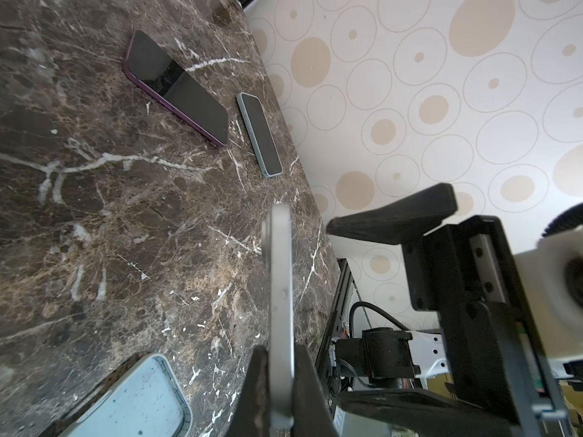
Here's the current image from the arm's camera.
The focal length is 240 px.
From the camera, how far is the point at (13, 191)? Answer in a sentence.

Measured from the camera, the point at (13, 191) is 15.2 cm away.

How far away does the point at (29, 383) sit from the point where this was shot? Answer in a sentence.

The scene depth at the point at (29, 383) is 13.7 cm.

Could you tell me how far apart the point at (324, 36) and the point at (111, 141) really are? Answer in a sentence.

Between the point at (324, 36) and the point at (111, 141), the distance is 57.3 cm.

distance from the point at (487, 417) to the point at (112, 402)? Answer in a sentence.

The distance from the point at (487, 417) to the point at (112, 402) is 23.1 cm.

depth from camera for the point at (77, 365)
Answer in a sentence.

The point at (77, 365) has a depth from the camera of 15.9 cm.

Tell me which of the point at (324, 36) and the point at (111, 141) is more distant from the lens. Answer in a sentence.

Of the point at (324, 36) and the point at (111, 141), the one sitting further away is the point at (324, 36).

